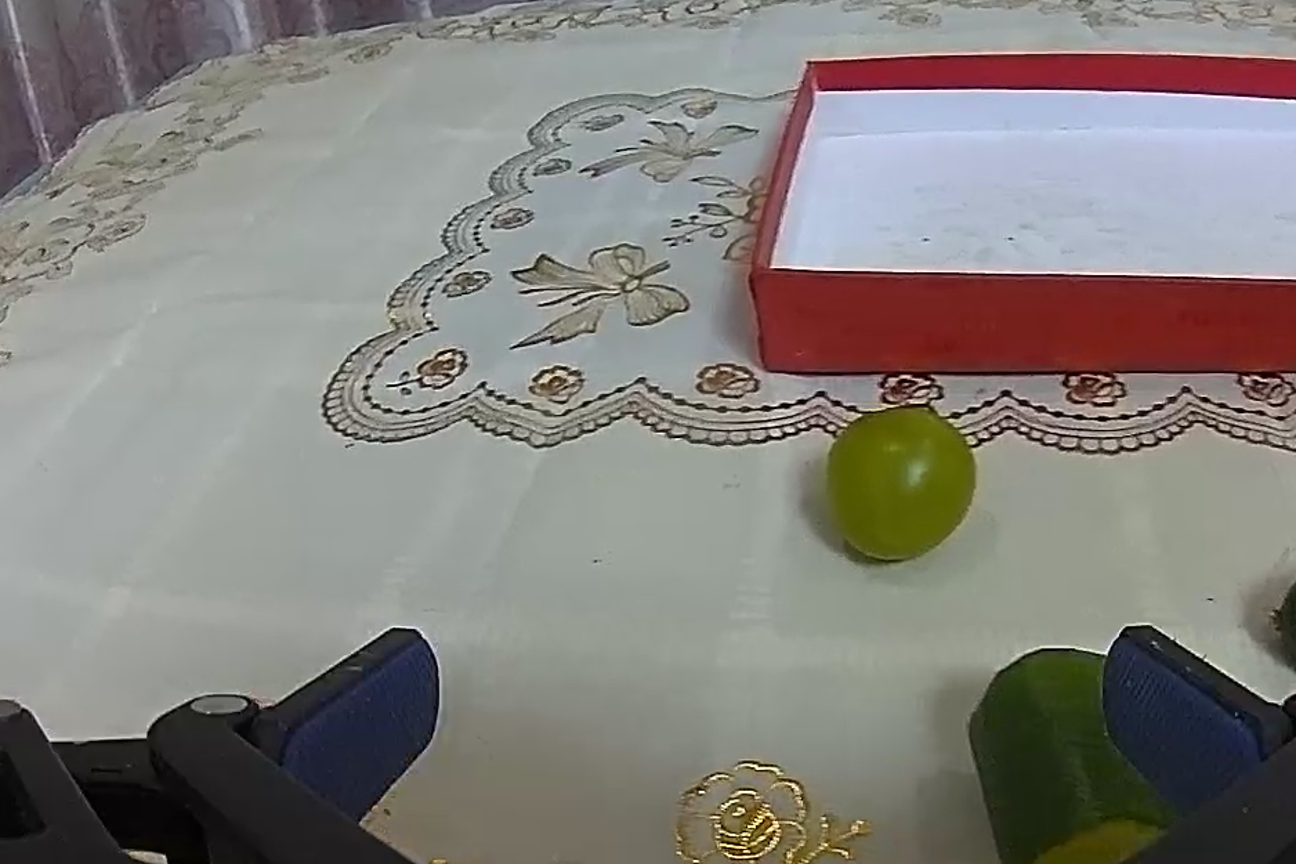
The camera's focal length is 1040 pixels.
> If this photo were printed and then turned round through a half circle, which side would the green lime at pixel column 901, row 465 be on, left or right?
Left.
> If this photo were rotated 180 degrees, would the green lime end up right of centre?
No.
